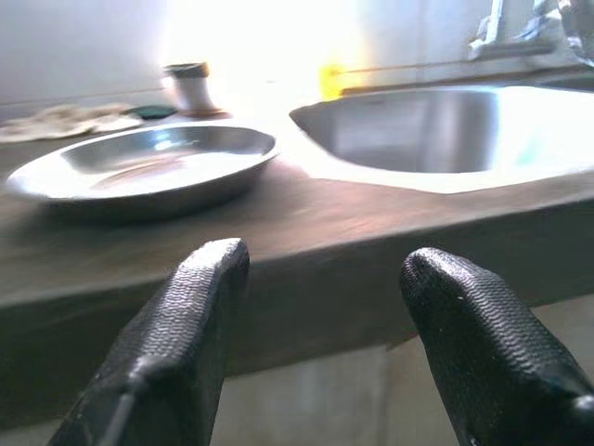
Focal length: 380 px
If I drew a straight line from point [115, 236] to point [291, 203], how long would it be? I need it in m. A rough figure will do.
around 0.11 m
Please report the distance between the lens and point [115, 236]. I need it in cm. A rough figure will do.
around 21 cm
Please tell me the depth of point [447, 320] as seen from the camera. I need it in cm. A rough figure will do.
around 8 cm
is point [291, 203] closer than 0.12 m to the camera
no
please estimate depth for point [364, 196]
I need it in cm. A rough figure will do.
around 25 cm
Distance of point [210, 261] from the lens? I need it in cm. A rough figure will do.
around 8 cm
